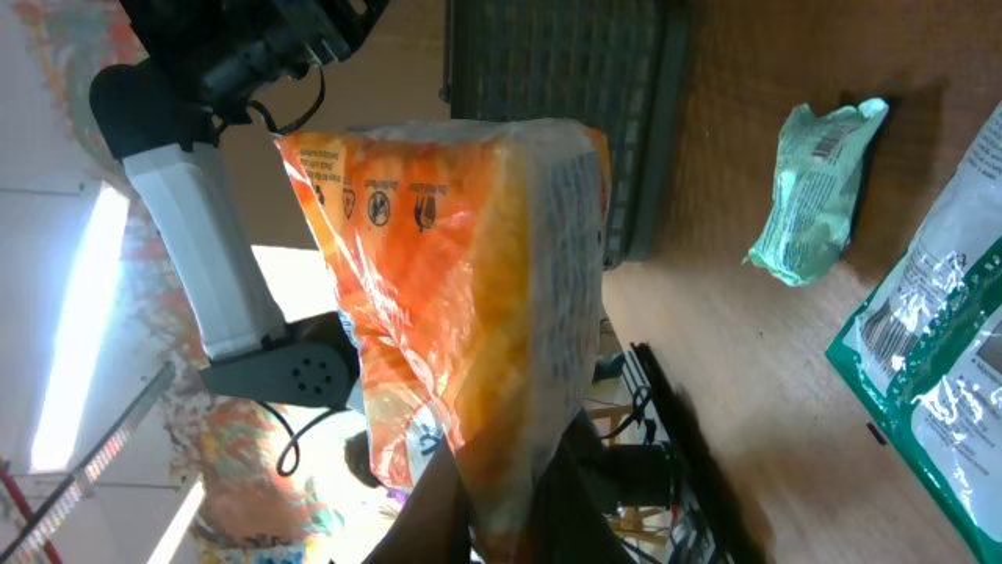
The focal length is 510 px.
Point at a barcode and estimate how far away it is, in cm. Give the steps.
Pixel: (888, 339)
Endpoints: (871, 318), (904, 358)
Size in the image = √((904 − 871)² + (358 − 318)²) = 52 px
Real size ≈ 2.8 cm
Depth = focal length × real size / size in the image = 510 × 2.8 / 52 = 27.5 cm
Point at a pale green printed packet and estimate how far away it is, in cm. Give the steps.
Pixel: (802, 242)
Endpoints: (785, 282), (837, 110)
Size in the image = √((837 − 785)² + (282 − 110)²) = 180 px
Real size ≈ 11.5 cm
Depth = focal length × real size / size in the image = 510 × 11.5 / 180 = 32.6 cm
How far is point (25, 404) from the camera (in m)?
2.56
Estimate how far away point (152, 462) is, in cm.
295.9
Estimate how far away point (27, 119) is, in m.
2.17
